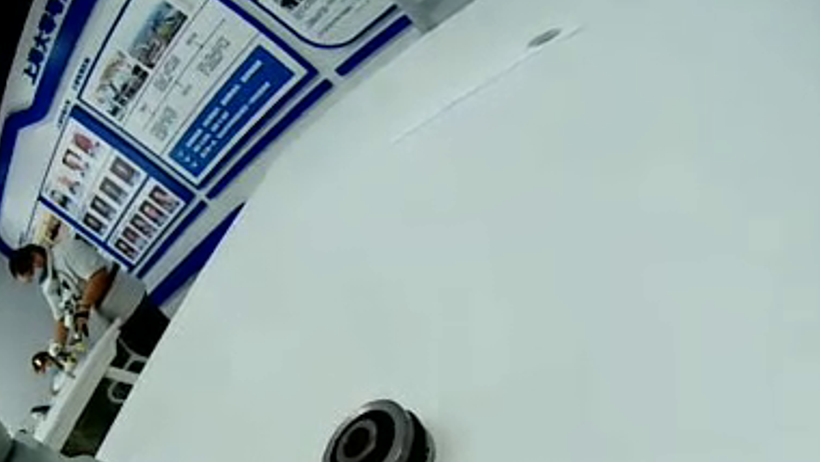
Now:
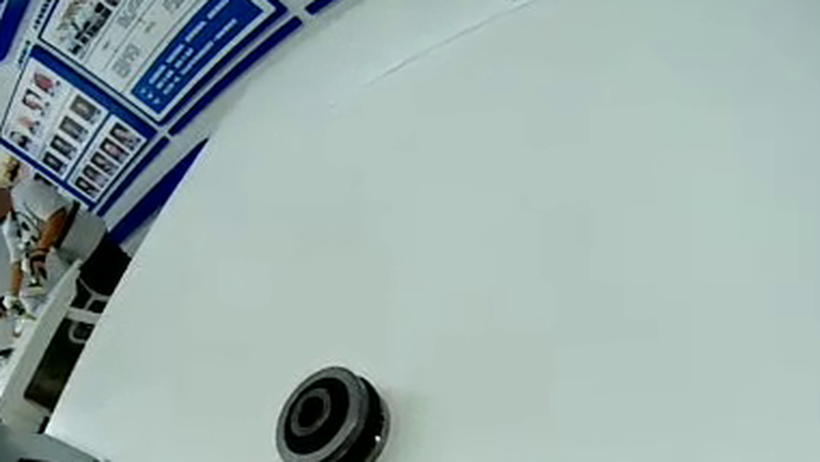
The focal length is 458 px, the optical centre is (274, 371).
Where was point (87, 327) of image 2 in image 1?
[126, 386]
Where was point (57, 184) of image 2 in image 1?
[97, 245]
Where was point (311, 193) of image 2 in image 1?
[350, 245]
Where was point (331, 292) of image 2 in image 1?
[373, 336]
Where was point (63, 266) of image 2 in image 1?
[104, 325]
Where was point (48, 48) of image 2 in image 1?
[87, 109]
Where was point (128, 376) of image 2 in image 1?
[170, 426]
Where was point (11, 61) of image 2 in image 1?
[52, 120]
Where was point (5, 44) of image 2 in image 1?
[45, 103]
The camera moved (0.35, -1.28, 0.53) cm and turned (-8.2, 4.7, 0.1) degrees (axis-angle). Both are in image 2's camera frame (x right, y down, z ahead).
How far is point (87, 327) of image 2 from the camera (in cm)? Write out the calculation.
In image 1: (126, 386)
Lens distortion: too large to triangulate
Depth by eye ≈ 209.9 cm
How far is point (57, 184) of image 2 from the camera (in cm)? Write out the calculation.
In image 1: (97, 245)
Lens distortion: too large to triangulate
Depth by eye ≈ 323.4 cm
